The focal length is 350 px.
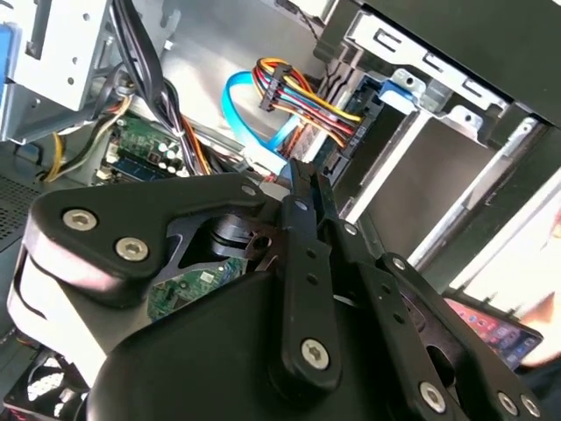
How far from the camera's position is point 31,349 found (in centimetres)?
33.2

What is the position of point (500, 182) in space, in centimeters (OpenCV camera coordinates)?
(10.9, -1.3, 16.9)

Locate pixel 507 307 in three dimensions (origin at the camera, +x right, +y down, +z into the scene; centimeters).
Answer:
(28.3, 12.2, 42.5)

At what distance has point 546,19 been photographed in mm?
139

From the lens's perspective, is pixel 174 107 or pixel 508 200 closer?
pixel 508 200

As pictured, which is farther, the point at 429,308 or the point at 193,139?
the point at 193,139

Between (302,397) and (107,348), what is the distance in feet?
0.12

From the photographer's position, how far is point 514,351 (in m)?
0.44

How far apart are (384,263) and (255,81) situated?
0.396 feet

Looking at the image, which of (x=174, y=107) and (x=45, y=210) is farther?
(x=174, y=107)

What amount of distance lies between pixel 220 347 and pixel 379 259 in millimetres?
70

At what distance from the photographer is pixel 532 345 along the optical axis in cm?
43.8

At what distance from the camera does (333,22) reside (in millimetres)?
145

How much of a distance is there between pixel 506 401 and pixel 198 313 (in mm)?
73

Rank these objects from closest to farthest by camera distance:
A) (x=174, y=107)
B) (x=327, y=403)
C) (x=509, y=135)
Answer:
(x=327, y=403), (x=509, y=135), (x=174, y=107)

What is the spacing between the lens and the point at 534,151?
162 mm

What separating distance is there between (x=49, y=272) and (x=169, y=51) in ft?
0.95

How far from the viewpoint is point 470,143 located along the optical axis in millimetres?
220

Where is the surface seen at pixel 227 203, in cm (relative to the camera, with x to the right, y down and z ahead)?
(-1.5, -0.1, 10.2)

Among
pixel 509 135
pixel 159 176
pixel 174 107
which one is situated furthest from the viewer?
pixel 159 176

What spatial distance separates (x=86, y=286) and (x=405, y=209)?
0.25 m

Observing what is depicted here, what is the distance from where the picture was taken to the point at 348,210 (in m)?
0.20

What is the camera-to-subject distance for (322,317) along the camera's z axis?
0.240ft
